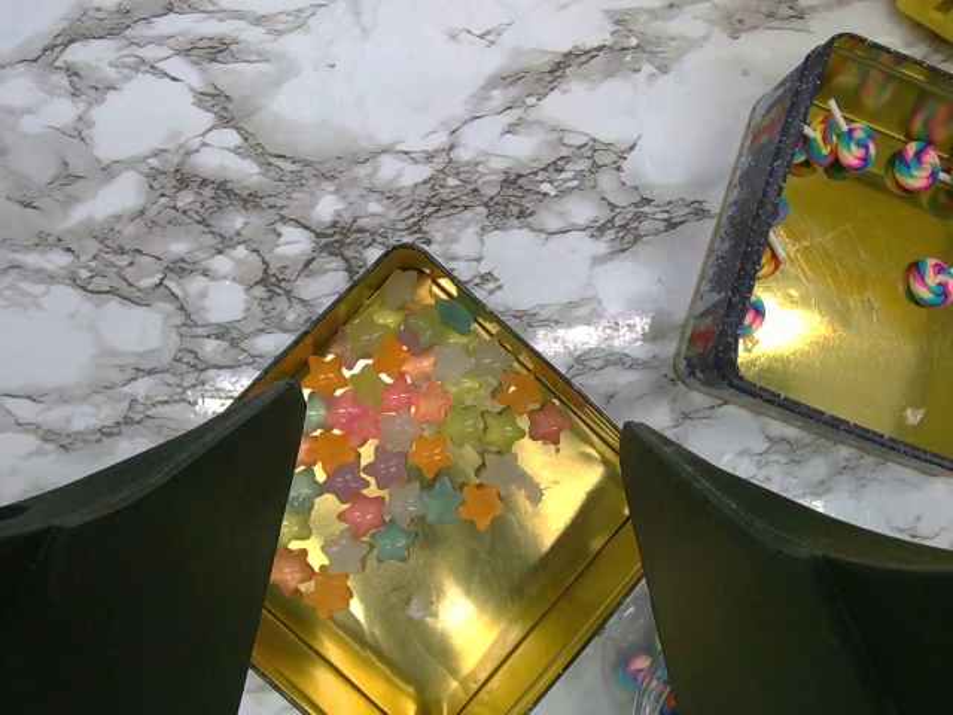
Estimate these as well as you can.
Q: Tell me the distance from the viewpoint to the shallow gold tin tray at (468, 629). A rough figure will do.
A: 28 cm
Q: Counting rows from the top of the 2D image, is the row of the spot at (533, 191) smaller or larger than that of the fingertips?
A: smaller
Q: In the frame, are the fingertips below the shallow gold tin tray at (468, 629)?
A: no
